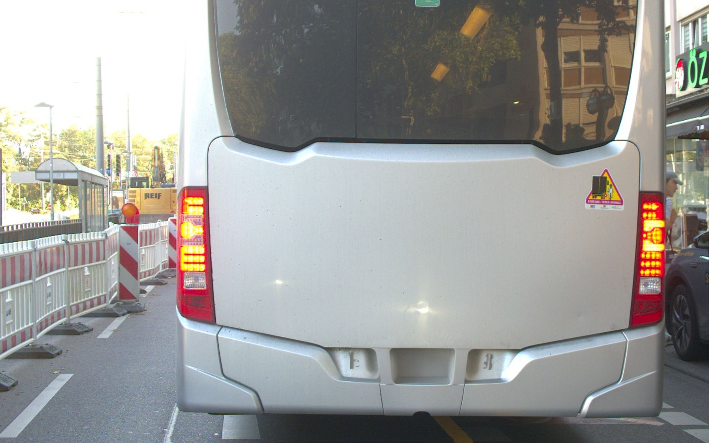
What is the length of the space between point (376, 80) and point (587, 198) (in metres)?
1.20

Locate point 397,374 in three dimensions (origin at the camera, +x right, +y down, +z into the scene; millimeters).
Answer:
(227, 775, 6273)

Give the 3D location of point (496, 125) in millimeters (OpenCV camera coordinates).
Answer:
(712, -449, 6257)

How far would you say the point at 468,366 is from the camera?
20.5 feet

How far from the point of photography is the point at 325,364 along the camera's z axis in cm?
624

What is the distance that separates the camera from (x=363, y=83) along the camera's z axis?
20.6ft

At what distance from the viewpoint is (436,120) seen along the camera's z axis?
6.27m

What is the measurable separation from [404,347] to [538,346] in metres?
0.66

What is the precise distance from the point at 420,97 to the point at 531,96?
55cm

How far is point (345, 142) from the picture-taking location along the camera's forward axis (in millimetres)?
6257

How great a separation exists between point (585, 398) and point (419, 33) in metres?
1.98

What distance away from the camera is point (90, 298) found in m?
15.1

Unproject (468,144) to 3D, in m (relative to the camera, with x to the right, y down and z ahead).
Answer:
(0.58, -0.36, 6.28)

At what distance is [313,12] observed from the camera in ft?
20.6

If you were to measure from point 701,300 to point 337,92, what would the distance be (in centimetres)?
636

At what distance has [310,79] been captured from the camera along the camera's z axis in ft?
20.6

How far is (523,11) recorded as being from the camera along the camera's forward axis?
6.24 metres

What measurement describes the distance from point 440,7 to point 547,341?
68.1 inches
